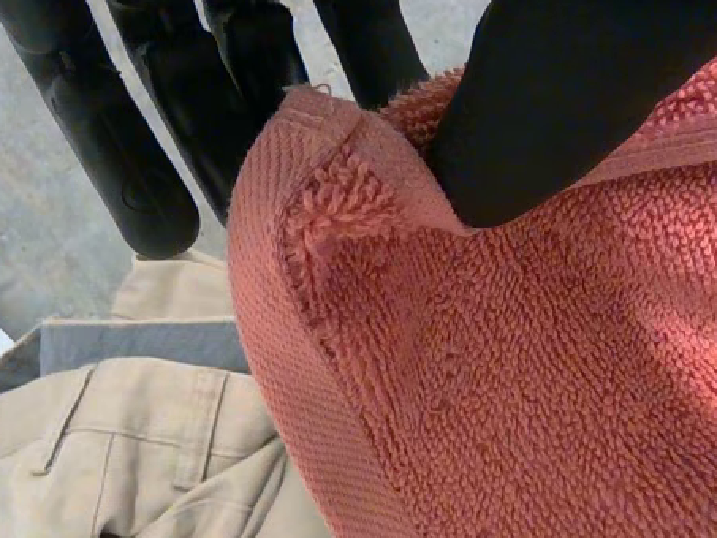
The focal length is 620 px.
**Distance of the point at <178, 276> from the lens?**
37.7cm

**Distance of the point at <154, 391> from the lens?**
28.7cm

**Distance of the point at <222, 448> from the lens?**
27.9cm

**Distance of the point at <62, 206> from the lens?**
55.2cm

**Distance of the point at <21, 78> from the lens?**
51.0cm

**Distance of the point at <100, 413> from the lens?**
28.3cm

